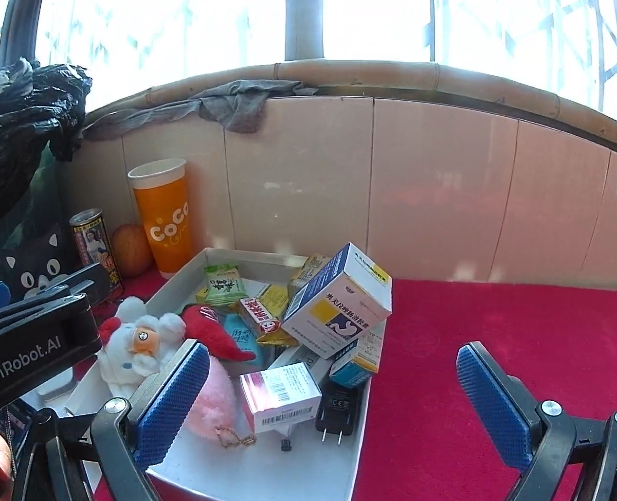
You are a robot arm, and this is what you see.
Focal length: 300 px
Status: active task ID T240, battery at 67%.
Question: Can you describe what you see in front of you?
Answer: A white box full of small packages, snacks and plush toys sits on a red surface between two blue-padded gripper fingers, with an orange cup, a can and a round fruit behind it near a tiled wall and windows.

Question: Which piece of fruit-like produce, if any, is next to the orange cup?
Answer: A round, reddish apple-like fruit

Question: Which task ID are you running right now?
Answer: T240

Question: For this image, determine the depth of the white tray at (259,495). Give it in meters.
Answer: 0.168 metres

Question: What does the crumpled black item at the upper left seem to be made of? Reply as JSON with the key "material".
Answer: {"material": "plastic"}

